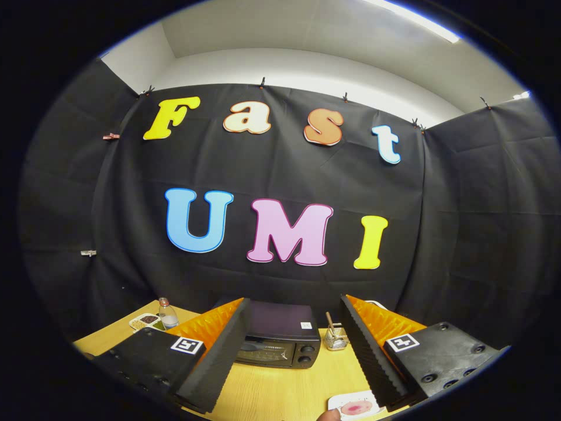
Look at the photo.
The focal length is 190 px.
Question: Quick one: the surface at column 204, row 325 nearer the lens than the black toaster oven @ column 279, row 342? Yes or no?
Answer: Yes

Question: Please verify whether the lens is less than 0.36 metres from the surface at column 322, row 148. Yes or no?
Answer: No

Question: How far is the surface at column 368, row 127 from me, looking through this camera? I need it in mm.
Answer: About 853 millimetres

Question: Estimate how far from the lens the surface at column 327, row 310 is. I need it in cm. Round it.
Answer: About 74 centimetres

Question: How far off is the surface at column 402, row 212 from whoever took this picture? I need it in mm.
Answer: About 811 millimetres

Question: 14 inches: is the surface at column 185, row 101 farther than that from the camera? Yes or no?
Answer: Yes

